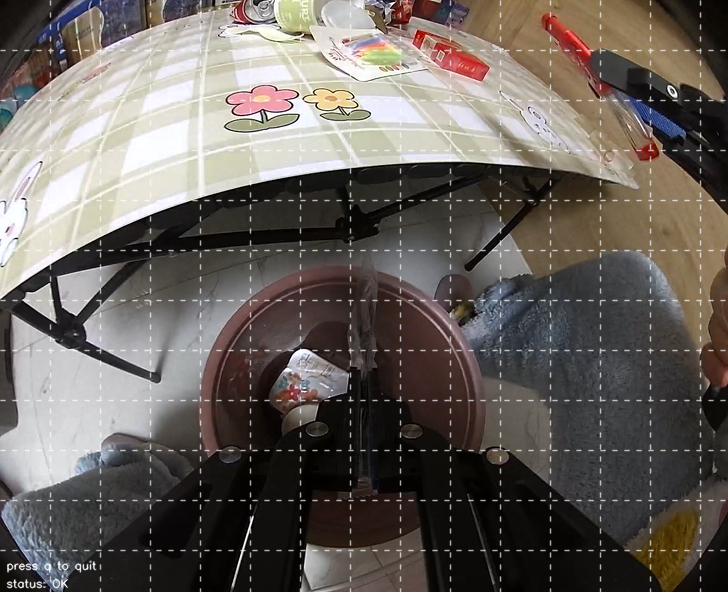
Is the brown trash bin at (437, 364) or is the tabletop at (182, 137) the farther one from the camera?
the brown trash bin
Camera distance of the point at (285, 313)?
28.1 centimetres
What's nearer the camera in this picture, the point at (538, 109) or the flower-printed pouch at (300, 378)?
the point at (538, 109)
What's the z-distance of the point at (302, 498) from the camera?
5.2 centimetres
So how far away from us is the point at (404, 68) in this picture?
17.7 centimetres
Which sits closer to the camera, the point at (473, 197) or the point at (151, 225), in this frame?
the point at (151, 225)
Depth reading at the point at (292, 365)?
42.3 centimetres
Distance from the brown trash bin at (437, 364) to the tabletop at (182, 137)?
31.1 centimetres
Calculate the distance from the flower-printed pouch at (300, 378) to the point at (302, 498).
38.3 centimetres
